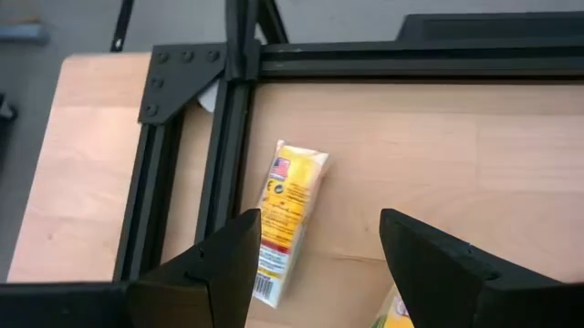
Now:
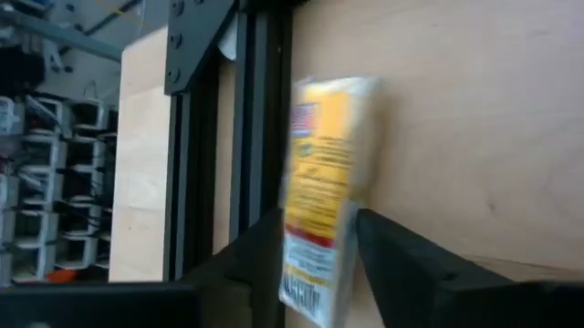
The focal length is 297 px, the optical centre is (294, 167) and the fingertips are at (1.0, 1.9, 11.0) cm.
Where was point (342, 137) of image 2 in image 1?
[304, 186]
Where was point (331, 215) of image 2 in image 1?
[290, 233]
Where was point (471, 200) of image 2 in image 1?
[356, 225]
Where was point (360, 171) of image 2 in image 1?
[309, 208]
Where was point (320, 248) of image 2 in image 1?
[278, 253]
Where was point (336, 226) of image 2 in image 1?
[292, 240]
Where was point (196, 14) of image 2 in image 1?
[182, 69]
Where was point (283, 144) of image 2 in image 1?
[242, 179]
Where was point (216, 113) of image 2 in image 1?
[178, 146]
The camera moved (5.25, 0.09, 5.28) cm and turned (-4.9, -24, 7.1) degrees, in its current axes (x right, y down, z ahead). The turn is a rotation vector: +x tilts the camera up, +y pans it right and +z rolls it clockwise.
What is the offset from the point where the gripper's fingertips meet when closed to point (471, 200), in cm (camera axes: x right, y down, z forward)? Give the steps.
Same point in image 1: (356, 225)
Lens distortion: small
Corrected for the turn = (356, 225) rotated by (4.9, 24, -7.1) degrees = (513, 190)
Shift in x = 513 - 471 = 42 px
Pixels from centre = 513 - 294 = 219 px
Depth = (focal length * move right - pixels from centre * move ahead) / shift = (297 * 5.25 - 219 * 5.28) / 42 = (1559.25 - 1156.32) / 42 = 402.93 / 42 = 9.6 cm
Right of the camera = (x - centre x) * depth / focal length = (471 - 294) * 9.6 / 297 = 5.7 cm
Down from the camera = (y - centre y) * depth / focal length = (200 - 167) * 9.6 / 297 = 1.1 cm
Offset = (right, down, depth) - fingertips = (5.7, 1.1, 9.6) - (1.0, 1.9, 11.0) = (4.7, -0.8, -1.4) cm
If I closed now, would that point be between the fingertips? maybe
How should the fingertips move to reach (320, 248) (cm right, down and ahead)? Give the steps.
Same point in image 1: (278, 253)
Lens distortion: small
Corrected for the turn = (278, 253) rotated by (4.9, 24, -7.1) degrees = (416, 224)
Shift in x = 416 - 320 = 96 px
Pixels from centre = 416 - 294 = 122 px
Depth = (focal length * move right - pixels from centre * move ahead) / shift = (297 * 5.25 - 122 * 5.28) / 96 = (1559.25 - 644.16) / 96 = 915.09 / 96 = 9.5 cm
Right of the camera = (x - centre x) * depth / focal length = (320 - 294) * 9.5 / 297 = 0.8 cm
Down from the camera = (y - centre y) * depth / focal length = (248 - 167) * 9.5 / 297 = 2.6 cm
Offset = (right, down, depth) - fingertips = (0.8, 2.6, 9.5) - (1.0, 1.9, 11.0) = (-0.2, 0.7, -1.5) cm
If I closed now, would that point be between the fingertips? yes
